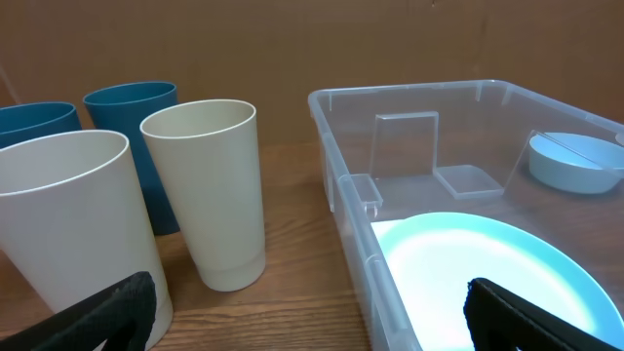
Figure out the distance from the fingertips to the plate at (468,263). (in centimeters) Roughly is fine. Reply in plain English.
The separation between the fingertips and the plate at (468,263) measures 26 cm.
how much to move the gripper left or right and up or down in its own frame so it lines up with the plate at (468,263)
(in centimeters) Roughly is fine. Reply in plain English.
In gripper coordinates, pointing the fingers straight at the plate at (468,263) calls for a shift of 15 cm right and 14 cm down.
